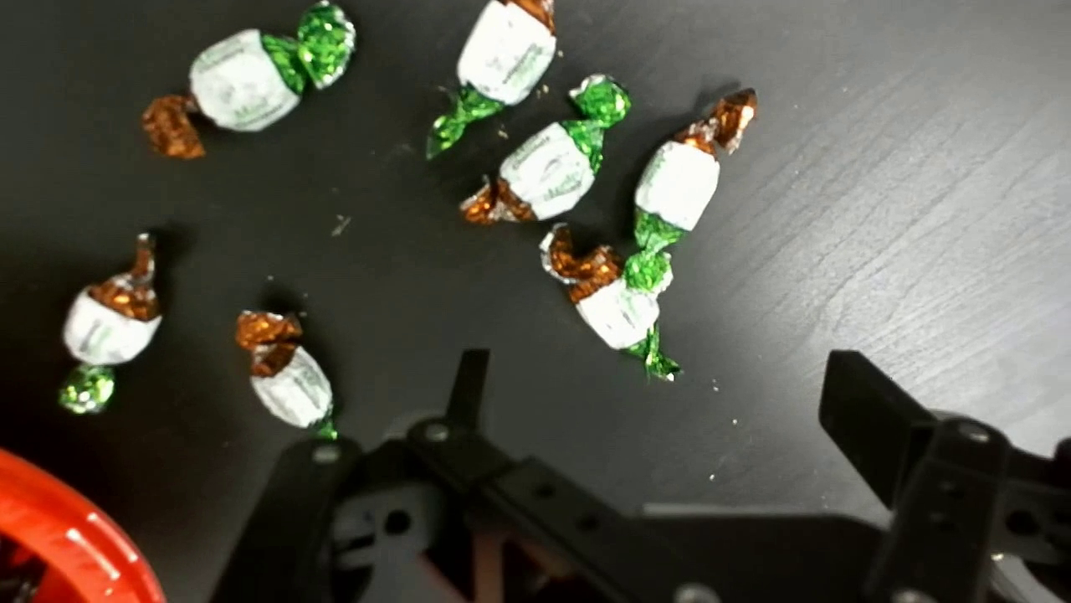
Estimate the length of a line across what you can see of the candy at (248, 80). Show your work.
Actual size ≈ 6.2 cm
Edges: (146, 132), (354, 28)
Size in pixels = √((354 - 146)² + (132 - 28)²) = 233 px
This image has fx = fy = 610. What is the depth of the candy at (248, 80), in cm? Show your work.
Distance = focal length × actual size / size in pixels = 610 × 6.2 / 233 = 16.2 cm
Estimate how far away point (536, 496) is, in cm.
9.0
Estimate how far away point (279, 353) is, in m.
0.192
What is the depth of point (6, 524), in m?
0.160
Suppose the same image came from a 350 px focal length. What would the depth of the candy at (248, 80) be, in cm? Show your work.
Distance = focal length × actual size / size in pixels = 350 × 6.2 / 233 = 9.3 cm
